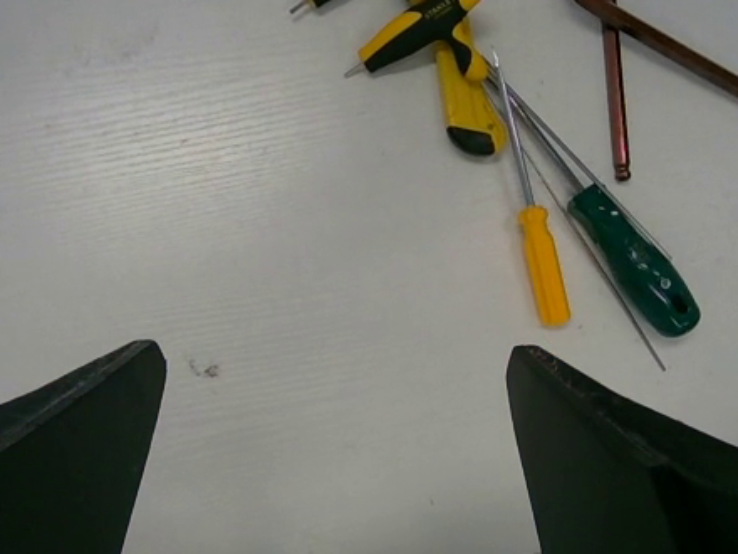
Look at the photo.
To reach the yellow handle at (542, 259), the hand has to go right.
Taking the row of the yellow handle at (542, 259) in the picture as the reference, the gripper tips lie below it.
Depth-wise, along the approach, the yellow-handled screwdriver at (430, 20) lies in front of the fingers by 254 millimetres.
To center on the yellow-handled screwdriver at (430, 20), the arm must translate right.
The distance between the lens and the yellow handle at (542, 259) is 364 millimetres.
